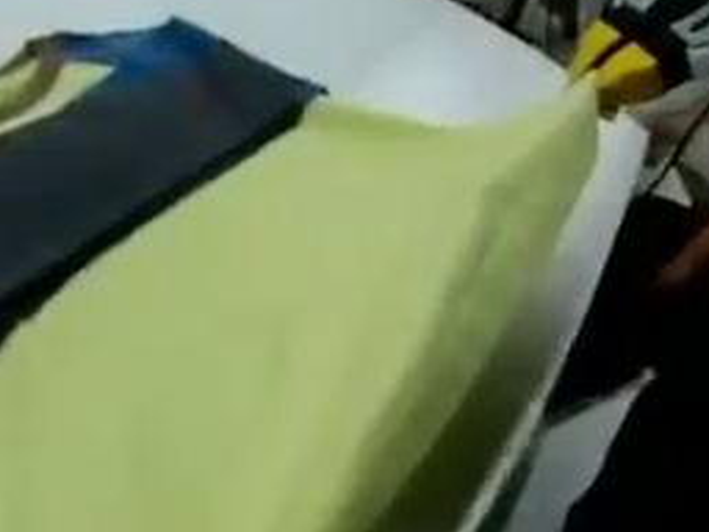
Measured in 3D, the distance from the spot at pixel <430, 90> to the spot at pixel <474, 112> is 4 cm.
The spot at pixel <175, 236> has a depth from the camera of 28 cm.
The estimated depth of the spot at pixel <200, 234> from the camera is 28 cm.
